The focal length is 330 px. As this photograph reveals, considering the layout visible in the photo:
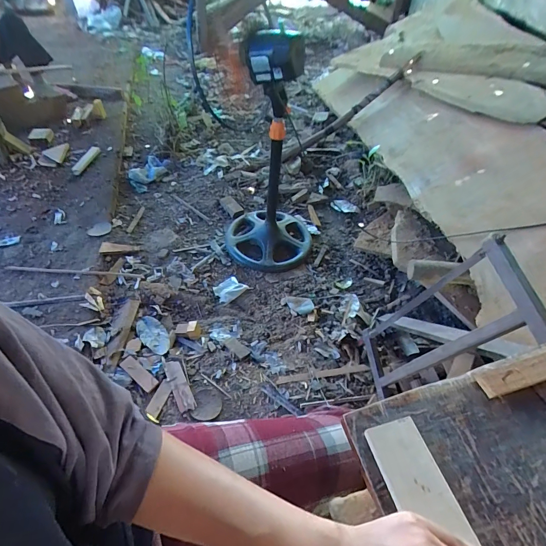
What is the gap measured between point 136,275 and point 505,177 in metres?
1.44

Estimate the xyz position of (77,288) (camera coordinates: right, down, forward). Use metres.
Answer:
(-0.762, 0.059, 1.300)

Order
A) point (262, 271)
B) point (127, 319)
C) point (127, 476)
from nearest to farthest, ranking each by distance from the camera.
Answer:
point (127, 476) → point (127, 319) → point (262, 271)

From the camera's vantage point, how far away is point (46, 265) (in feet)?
4.35

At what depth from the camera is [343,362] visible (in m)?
1.12

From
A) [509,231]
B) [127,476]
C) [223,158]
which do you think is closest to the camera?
[127,476]

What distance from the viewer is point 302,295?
4.395 ft

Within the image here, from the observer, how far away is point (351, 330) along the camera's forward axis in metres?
1.21

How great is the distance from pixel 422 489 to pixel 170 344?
1.01 m

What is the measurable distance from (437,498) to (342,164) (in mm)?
2085

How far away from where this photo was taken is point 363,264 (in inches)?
58.51

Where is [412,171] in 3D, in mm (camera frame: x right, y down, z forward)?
(642, -467, 1531)

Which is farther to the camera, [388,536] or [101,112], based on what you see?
[101,112]

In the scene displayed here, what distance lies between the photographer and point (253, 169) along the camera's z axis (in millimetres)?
1967

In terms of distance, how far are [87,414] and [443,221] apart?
1.29 meters

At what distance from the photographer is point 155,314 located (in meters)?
1.23

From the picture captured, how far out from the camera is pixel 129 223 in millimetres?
1619

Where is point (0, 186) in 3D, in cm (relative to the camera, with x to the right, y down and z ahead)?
(-137.0, -43.6, 167.4)

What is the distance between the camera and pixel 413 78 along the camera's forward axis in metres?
1.98

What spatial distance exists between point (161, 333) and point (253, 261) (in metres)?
0.47

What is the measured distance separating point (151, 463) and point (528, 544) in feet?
1.05

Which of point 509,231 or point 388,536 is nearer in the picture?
point 388,536

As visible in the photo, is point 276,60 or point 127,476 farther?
point 276,60
